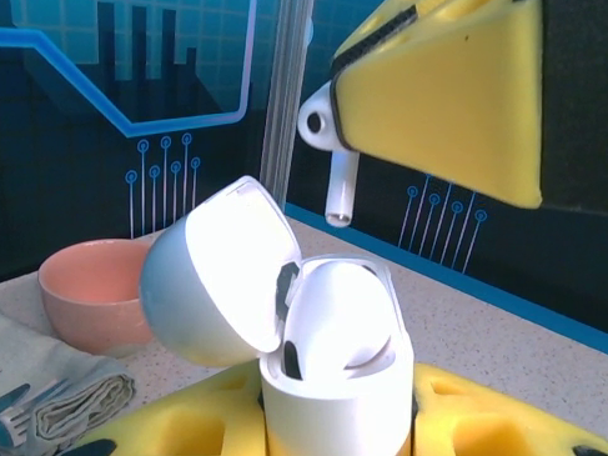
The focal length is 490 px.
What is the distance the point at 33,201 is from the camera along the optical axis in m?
0.553

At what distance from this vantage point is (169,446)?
0.229 ft

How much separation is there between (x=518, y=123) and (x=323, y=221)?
76.1 centimetres

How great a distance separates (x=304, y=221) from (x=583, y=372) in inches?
18.52

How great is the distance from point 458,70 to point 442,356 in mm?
497

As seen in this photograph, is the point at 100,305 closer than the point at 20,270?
Yes

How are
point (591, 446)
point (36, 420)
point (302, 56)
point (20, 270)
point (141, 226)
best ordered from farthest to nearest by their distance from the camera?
point (302, 56) → point (141, 226) → point (20, 270) → point (36, 420) → point (591, 446)

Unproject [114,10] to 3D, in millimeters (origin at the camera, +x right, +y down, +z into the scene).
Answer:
(-211, -243, 546)

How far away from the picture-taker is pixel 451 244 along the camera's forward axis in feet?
2.376

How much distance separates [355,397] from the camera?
59 millimetres

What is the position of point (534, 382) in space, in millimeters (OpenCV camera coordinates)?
(245, 164, 503)

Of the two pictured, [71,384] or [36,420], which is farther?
[71,384]

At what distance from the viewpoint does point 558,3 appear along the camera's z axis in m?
0.064

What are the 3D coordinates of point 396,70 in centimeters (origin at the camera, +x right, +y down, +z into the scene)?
(1.6, -2.7, 8.1)

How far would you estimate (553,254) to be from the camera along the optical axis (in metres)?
0.641

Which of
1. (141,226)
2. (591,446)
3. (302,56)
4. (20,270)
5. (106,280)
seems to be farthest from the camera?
(302,56)

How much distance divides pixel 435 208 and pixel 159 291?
2.282 feet

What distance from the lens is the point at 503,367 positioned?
0.521 m

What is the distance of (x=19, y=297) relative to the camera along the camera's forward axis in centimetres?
52.5

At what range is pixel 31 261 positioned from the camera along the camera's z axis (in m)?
0.577

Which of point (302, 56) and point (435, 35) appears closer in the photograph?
point (435, 35)

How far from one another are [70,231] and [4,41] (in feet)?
0.732
